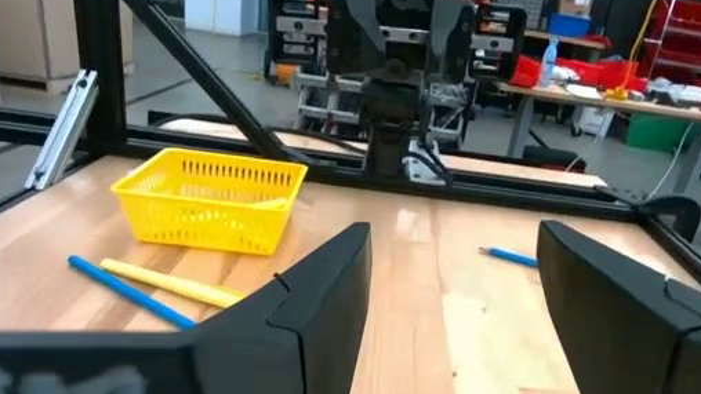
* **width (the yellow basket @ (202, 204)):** 15.1 cm.
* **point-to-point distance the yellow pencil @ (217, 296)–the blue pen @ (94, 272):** 10.3 cm.
